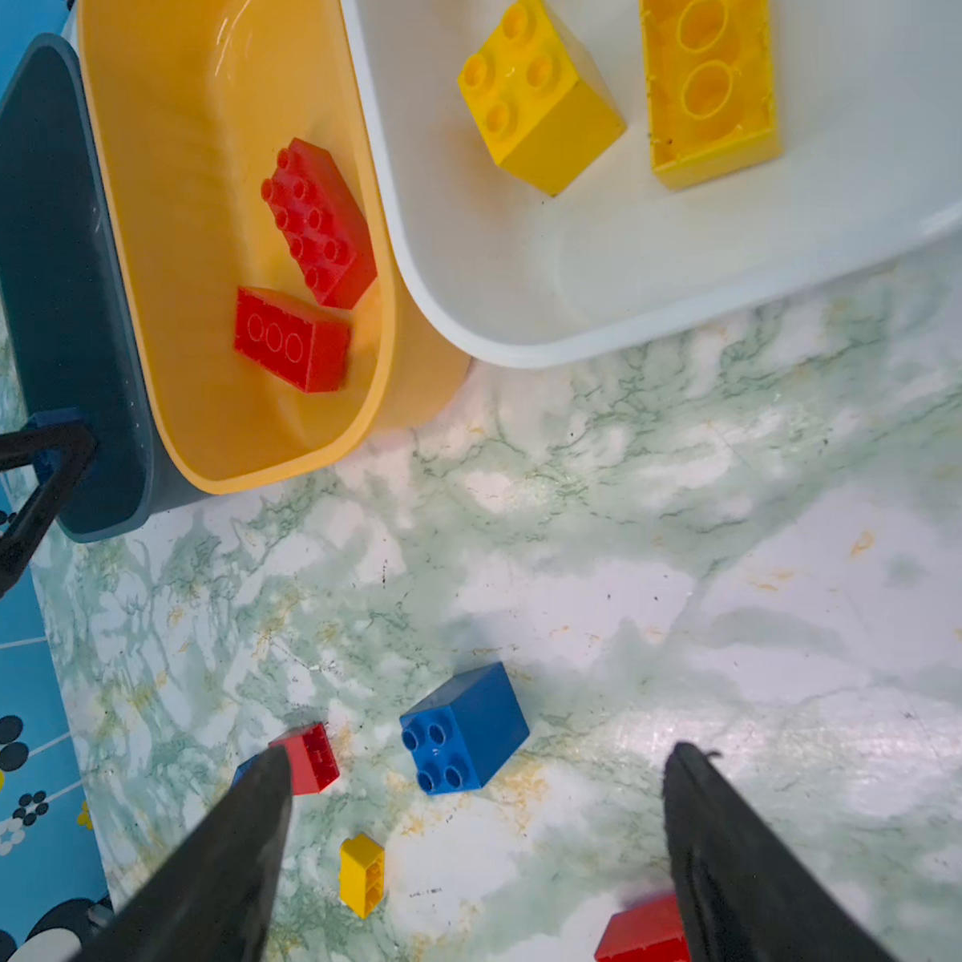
Which fits the blank to make this false, farther from or closer to: 'the yellow cube brick seen at (x=531, y=85) is ___ the camera than the yellow cube-like brick seen at (x=360, y=850)'? Format: JSON
Answer:
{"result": "farther from"}
If the gripper pulled the yellow cube-like brick seen at (x=360, y=850) sideways toward itself, which way would the yellow cube-like brick seen at (x=360, y=850) slide, right or left, from the camera's view? Format: JSON
Answer:
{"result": "right"}
For a person facing the camera, which one is on their right, the yellow cube-like brick seen at (x=360, y=850) or the yellow cube brick seen at (x=531, y=85)? Format: JSON
Answer:
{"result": "the yellow cube-like brick"}
